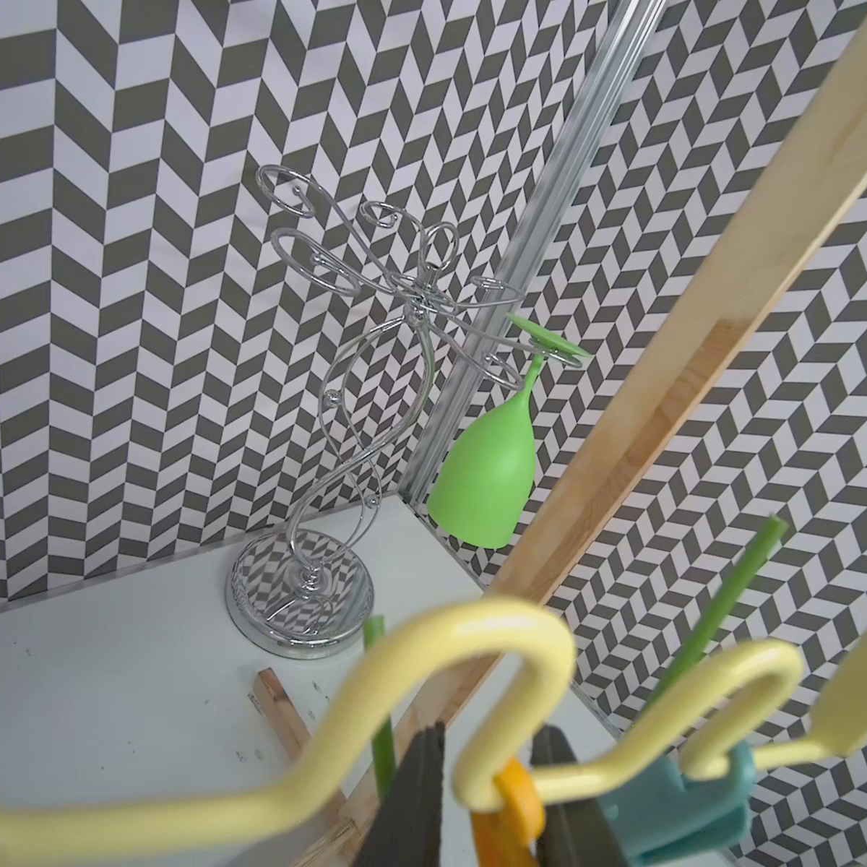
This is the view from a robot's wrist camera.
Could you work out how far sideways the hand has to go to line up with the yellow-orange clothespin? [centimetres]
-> 0.6 centimetres to the right
